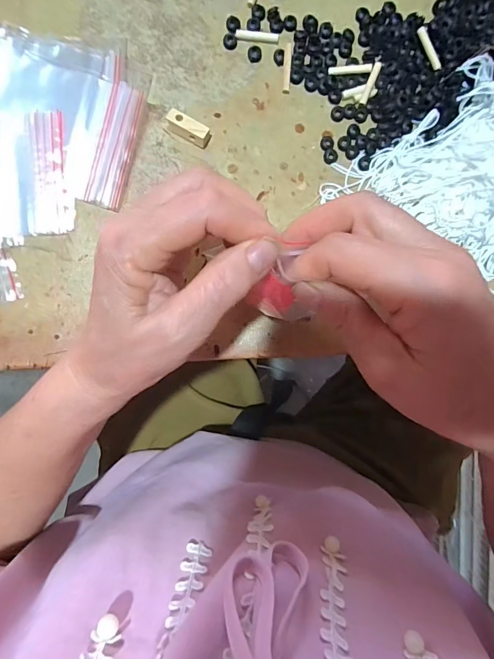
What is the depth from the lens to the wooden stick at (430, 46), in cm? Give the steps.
Edges: (420, 27), (438, 70)
Real span across the line of sight ≈ 3.4 cm
Span in the image = √((438 - 420)² + (70 - 27)²) = 47 px
Focal length ≈ 390 px
Depth = focal length · real span / span in the image = 390 · 3.4 / 47 = 28.2 cm
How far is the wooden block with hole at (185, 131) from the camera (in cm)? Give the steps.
Edges: (165, 116), (209, 140)
Real span across the line of sight ≈ 3.6 cm
Span in the image = √((209 - 165)² + (140 - 116)²) = 50 px
Depth = focal length · real span / span in the image = 390 · 3.6 / 50 = 28.1 cm
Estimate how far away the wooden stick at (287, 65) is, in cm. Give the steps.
Edges: (288, 42), (285, 93)
Real span across the line of sight ≈ 3.7 cm
Span in the image = √((288 - 285)² + (93 - 42)²) = 51 px
Depth = focal length · real span / span in the image = 390 · 3.7 / 51 = 28.3 cm
